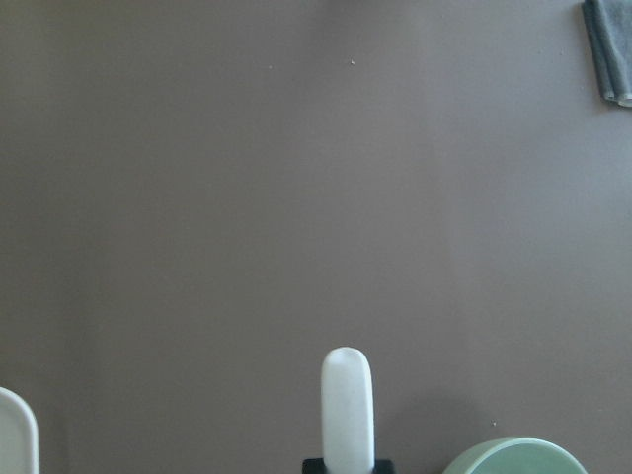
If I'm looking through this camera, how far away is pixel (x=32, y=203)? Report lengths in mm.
298 millimetres
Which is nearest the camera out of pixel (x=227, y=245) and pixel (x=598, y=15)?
pixel (x=227, y=245)
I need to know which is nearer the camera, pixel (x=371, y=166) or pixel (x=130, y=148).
pixel (x=130, y=148)
